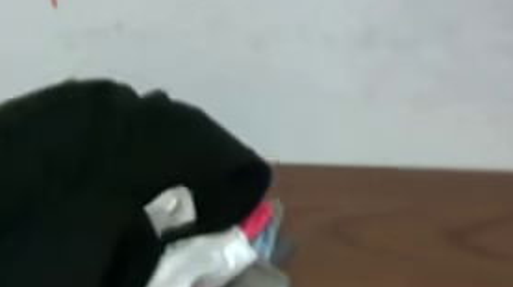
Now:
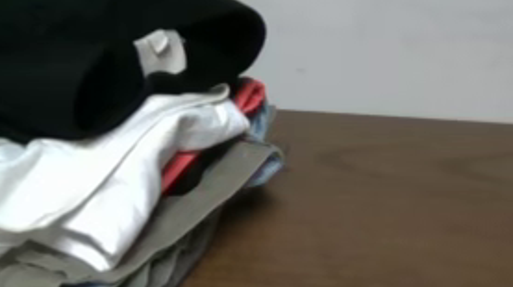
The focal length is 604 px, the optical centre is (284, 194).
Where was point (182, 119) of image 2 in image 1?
[193, 284]
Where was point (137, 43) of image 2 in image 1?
[148, 208]
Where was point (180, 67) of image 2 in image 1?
[190, 218]
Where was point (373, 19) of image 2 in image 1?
[381, 82]
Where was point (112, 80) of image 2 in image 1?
[127, 259]
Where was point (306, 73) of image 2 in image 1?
[314, 130]
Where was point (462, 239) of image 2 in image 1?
out of view
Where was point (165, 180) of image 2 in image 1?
out of view
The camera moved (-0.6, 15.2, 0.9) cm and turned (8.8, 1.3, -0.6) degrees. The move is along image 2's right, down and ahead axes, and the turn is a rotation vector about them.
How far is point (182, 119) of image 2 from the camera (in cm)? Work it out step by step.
Match in image 1: (193, 284)
Lens distortion: small
Corrected for the turn = (193, 284) rotated by (-8.8, -1.3, 0.6) degrees = (174, 381)
Disparity in y = 381 - 119 = 262 px
Pixels from centre = 381 - 194 = 187 px
Depth = (focal length × move down - pixels from centre × move ahead) / disparity = (604 × 15.2 - 187 × 0.9) / 262 = (9180.8 - 168.3) / 262 = 9012.5 / 262 = 34.4 cm
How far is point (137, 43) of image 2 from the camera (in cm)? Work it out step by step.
Match in image 1: (148, 208)
Lens distortion: small
Corrected for the turn = (148, 208) rotated by (-8.8, -1.3, 0.6) degrees = (131, 301)
Disparity in y = 301 - 43 = 258 px
Pixels from centre = 301 - 194 = 107 px
Depth = (focal length × move down - pixels from centre × move ahead) / disparity = (604 × 15.2 - 107 × 0.9) / 258 = (9180.8 - 96.3) / 258 = 9084.5 / 258 = 35.2 cm
